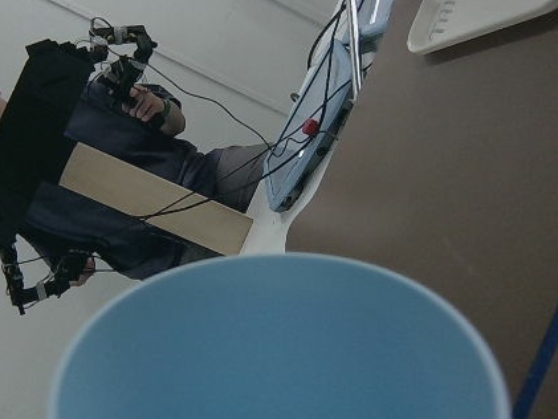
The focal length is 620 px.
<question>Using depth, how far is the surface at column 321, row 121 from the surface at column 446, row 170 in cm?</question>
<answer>They're about 57.5 centimetres apart.</answer>
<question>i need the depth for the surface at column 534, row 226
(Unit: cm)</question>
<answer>Its depth is about 34.8 centimetres.</answer>
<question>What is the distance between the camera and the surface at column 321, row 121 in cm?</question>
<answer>Looks like 101.8 centimetres.</answer>
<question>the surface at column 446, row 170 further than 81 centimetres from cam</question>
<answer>No</answer>
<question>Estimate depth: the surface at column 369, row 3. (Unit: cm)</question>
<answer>Approximately 105.7 centimetres.</answer>
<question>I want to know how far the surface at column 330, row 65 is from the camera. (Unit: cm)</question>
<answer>108.9 centimetres or so.</answer>
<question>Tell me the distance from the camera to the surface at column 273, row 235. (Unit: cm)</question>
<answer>Depth: 110.4 centimetres.</answer>
